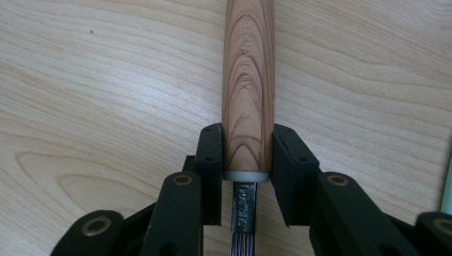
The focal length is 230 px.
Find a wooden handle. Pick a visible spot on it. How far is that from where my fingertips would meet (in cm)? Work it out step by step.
Where the fingertips would meet: pixel (243, 141), depth ≈ 11.2 cm
Wooden handle: pixel (248, 65), depth ≈ 8.8 cm
Forward = object depth - fingertip depth = 8.8 - 11.2 = -2.4 cm
Right of the fingertips ≈ 0.0 cm
Down from the fingertips ≈ -3.0 cm
Straight-line distance = √(forward² + right² + down²) = √((-2.4)² + 0.0² + (-3.0)²) = 3.8 cm
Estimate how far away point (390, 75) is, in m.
0.126
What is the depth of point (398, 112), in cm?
12.2
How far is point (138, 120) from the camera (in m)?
0.128
